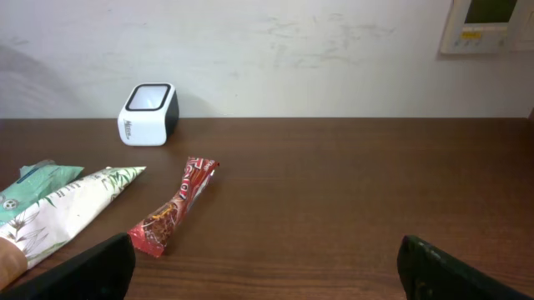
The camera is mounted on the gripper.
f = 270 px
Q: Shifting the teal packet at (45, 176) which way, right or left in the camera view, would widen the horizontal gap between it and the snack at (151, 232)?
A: Left
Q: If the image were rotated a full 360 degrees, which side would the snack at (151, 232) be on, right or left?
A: Left
